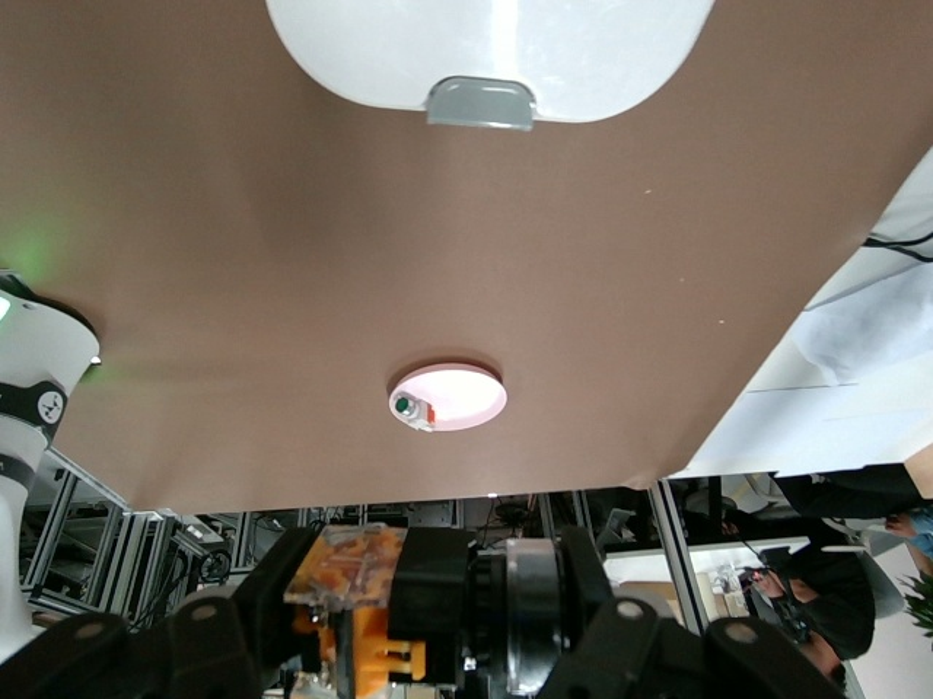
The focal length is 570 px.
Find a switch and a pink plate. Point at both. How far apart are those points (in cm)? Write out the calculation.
Switch: at (416, 412), depth ≈ 88.4 cm
Pink plate: at (455, 393), depth ≈ 86.6 cm
Gap in the image plane ≈ 6.9 cm
Depth gap = 88.4 - 86.6 = 1.8 cm
Straight-line distance = √(gap in the image plane² + depth gap²) = √(6.9² + 1.8²) = 7.1 cm
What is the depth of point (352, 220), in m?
0.593
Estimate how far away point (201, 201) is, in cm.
55.7
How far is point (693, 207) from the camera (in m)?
0.615
